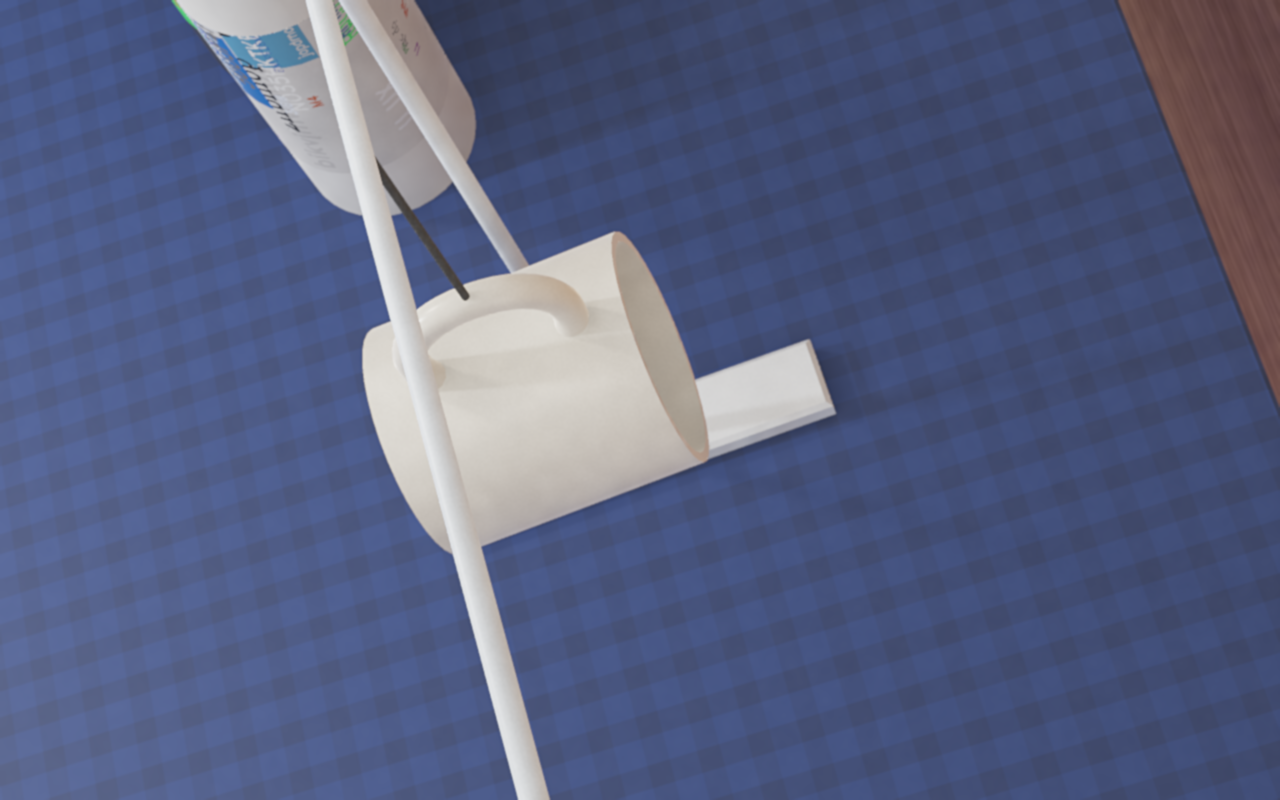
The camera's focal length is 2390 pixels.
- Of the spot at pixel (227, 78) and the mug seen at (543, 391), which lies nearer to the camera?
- The mug seen at (543, 391).
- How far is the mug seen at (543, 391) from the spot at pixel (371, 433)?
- About 0.306 metres.
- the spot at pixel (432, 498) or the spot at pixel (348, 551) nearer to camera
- The spot at pixel (432, 498).
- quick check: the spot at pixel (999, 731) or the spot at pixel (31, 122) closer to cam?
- The spot at pixel (999, 731).
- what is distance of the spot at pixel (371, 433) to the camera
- About 0.970 metres.
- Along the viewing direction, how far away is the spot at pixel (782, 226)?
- About 0.964 metres.
